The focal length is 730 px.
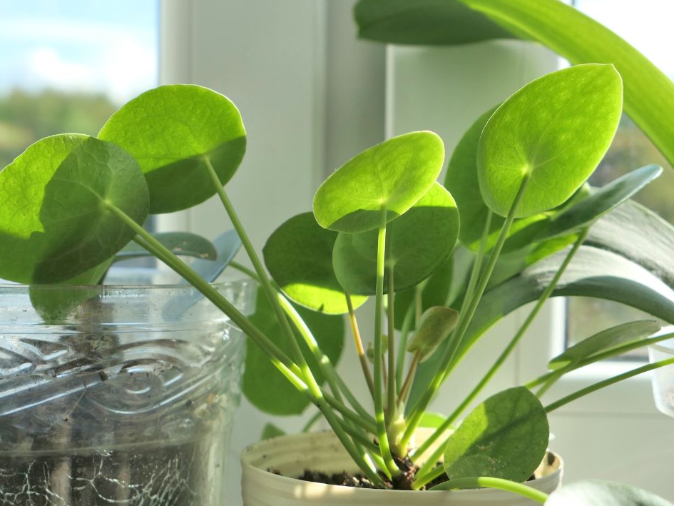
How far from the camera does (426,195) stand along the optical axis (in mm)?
415

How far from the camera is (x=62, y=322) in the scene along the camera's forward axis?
1.32 feet

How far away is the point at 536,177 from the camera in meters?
0.37

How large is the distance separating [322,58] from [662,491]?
506mm

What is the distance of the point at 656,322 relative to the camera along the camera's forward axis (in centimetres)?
44

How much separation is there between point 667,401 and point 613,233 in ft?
0.41

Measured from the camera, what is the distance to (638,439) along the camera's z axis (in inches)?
26.4

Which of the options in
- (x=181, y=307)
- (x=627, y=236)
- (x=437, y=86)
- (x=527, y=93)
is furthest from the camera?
(x=437, y=86)

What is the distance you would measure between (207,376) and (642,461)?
0.44m

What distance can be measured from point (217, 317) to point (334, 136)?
0.30m

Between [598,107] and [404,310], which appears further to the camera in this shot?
[404,310]

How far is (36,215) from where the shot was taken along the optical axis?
37cm

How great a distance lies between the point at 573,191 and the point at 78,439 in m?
0.29

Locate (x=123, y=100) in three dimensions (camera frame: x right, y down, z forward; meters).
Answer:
(-0.21, -0.15, 0.72)

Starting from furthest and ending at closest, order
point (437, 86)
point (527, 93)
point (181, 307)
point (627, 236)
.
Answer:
1. point (437, 86)
2. point (627, 236)
3. point (181, 307)
4. point (527, 93)

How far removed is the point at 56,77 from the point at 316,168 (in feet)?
0.89

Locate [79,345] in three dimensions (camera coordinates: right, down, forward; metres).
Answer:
(-0.14, 0.05, 0.41)

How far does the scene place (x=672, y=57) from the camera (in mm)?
713

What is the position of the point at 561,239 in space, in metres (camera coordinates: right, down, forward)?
(0.16, -0.01, 0.51)

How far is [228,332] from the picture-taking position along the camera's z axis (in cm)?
47

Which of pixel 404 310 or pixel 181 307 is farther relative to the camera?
pixel 404 310

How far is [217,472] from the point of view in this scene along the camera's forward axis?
48cm

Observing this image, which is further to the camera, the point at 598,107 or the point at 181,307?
the point at 181,307
